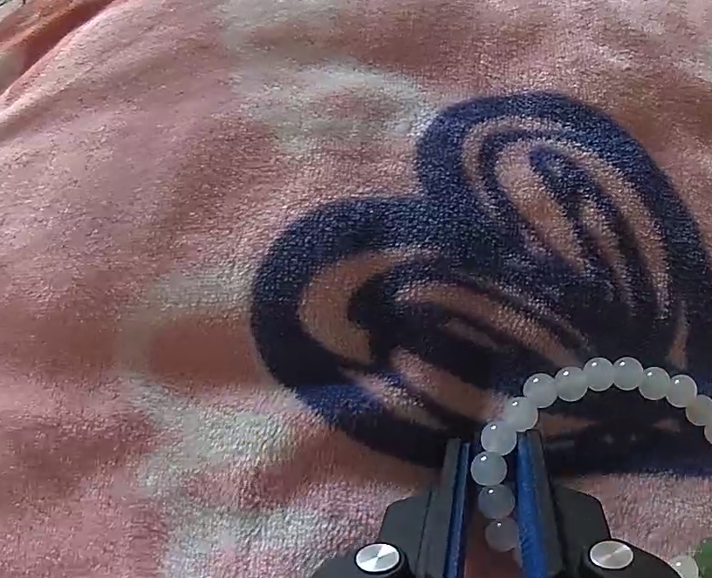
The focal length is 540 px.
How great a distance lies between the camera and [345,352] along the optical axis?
12.4 centimetres

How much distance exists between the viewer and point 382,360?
0.399 ft

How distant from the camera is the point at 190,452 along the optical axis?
12.0 cm

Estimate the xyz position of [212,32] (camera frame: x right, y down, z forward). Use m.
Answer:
(-0.057, -0.093, 0.177)

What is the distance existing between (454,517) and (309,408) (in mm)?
44

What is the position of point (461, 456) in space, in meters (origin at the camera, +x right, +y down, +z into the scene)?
(0.021, 0.035, 0.106)

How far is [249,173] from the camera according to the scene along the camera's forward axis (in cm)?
14.7

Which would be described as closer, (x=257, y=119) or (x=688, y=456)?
(x=688, y=456)

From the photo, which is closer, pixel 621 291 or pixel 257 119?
pixel 621 291

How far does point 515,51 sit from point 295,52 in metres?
0.071

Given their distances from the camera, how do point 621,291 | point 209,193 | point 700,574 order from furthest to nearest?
point 209,193 > point 621,291 > point 700,574

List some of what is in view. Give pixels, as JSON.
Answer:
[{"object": "white bead bracelet", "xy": [625, 377]}]

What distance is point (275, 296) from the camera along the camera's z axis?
13.0cm

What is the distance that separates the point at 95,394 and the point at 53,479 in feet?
0.087

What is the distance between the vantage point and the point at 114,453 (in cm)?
12.2

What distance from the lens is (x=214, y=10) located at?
183 millimetres

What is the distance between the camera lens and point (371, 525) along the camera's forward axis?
0.349 feet
